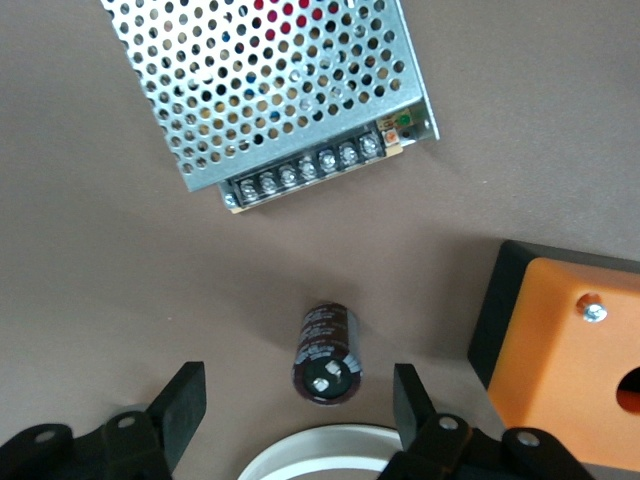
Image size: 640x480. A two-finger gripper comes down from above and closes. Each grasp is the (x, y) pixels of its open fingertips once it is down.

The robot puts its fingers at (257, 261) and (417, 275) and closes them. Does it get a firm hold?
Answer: No

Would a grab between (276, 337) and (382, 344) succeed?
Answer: Yes

